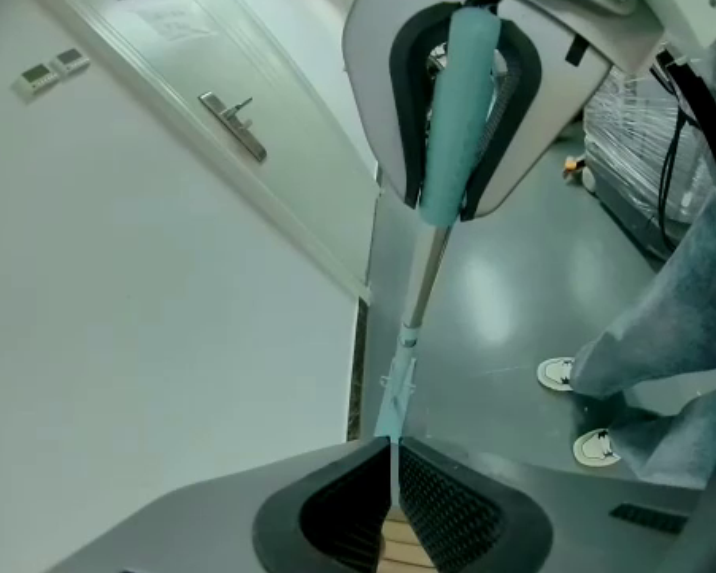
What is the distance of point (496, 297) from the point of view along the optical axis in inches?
40.97

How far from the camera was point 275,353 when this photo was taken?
842mm

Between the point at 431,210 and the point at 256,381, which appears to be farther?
the point at 256,381

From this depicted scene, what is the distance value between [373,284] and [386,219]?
2.075ft

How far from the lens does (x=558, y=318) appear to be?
0.818 metres

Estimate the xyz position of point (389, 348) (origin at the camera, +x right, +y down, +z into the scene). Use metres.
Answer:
(0.167, 0.331, 1.243)

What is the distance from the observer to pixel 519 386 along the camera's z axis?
2.523ft

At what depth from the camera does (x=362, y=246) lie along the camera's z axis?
167.7cm

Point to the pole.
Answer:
[416, 292]

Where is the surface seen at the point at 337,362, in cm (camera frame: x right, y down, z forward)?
(-10.4, 36.0, 110.9)

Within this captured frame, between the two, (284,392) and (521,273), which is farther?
(521,273)

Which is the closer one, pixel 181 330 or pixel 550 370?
pixel 181 330

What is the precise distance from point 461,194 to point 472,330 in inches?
41.51

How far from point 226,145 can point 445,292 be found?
1217 mm

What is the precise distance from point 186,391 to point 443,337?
1.027m

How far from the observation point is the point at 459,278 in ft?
3.981

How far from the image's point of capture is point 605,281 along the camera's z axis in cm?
75.9

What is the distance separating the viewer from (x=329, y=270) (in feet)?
4.099
